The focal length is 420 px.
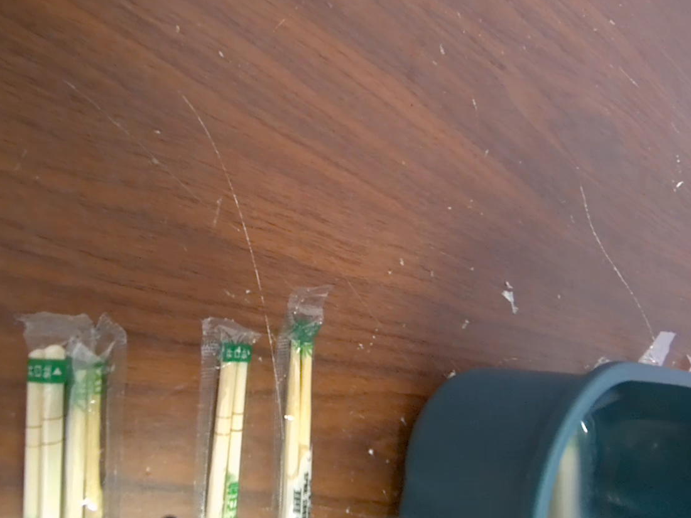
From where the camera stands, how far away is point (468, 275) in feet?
0.70

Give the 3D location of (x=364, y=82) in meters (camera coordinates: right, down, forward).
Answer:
(0.006, -0.067, 0.180)

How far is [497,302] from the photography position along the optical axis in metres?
0.23

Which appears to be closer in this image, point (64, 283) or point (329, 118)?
point (64, 283)

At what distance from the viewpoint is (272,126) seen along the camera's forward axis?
0.15 meters

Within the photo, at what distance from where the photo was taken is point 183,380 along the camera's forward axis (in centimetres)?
12.9

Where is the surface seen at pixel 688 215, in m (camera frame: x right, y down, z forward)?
(0.246, -0.029, 0.358)

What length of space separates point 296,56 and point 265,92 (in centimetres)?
2.0

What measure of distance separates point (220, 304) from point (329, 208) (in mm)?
56

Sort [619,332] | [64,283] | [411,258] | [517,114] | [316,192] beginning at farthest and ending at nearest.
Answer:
[619,332] > [517,114] > [411,258] > [316,192] > [64,283]

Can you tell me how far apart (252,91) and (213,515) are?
136 millimetres

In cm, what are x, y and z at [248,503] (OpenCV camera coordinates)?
(-3.5, 8.1, 14.1)

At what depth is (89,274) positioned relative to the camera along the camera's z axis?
0.11 meters

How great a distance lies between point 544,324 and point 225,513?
19.2 cm

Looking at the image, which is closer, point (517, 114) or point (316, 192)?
point (316, 192)

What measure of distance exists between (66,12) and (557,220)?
247 mm

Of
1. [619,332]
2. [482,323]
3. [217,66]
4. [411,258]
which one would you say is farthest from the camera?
[619,332]

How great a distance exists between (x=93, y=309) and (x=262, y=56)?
100mm

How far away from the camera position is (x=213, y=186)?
0.14 metres

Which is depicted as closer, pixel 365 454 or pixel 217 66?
pixel 217 66

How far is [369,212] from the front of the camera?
179 millimetres

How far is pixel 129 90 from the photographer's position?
0.12 m

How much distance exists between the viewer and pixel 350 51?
17.6 cm
